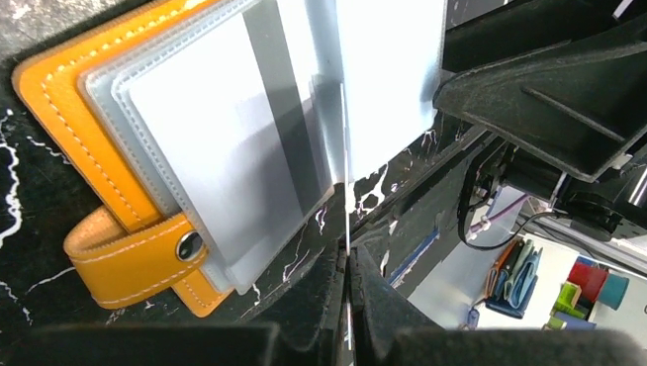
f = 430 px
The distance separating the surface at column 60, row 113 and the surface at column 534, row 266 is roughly 82 cm.
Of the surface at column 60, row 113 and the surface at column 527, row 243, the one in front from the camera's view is the surface at column 60, row 113.
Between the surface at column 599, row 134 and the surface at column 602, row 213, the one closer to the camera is the surface at column 599, row 134.
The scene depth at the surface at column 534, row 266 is 76 cm.
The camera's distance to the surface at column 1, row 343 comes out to 11 cm.
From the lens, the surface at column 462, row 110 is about 19 cm away.
